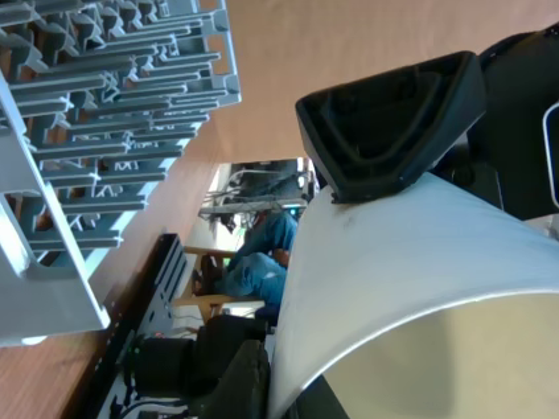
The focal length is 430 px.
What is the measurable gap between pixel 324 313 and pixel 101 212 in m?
0.342

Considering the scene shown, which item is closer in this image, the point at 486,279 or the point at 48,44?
the point at 486,279

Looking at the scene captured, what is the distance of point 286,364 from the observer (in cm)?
7.5

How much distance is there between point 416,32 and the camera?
75.8 centimetres

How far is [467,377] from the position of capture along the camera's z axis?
0.127m

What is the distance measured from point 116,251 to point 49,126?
174 mm

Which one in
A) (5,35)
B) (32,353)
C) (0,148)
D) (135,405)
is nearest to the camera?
(0,148)

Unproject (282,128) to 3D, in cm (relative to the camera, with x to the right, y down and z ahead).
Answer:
(0.5, -16.4, 87.8)

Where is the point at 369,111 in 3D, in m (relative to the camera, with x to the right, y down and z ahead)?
(0.028, -0.031, 0.135)

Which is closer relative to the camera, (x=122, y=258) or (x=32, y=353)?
(x=32, y=353)

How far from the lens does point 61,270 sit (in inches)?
10.51

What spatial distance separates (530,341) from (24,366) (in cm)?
36.5

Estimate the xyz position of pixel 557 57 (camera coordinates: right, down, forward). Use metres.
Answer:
(0.125, -0.069, 0.195)

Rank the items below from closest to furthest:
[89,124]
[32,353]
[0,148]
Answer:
[0,148]
[32,353]
[89,124]

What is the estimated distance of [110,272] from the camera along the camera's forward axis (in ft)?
1.567

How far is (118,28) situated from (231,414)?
0.509 m

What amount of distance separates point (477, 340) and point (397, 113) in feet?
0.235

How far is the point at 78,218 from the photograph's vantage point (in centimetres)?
37.6

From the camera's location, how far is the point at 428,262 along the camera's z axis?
7.7 centimetres

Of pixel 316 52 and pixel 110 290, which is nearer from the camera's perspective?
pixel 110 290

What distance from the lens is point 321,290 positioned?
8.7cm

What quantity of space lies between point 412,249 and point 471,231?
12mm

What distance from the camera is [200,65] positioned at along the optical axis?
0.623 m
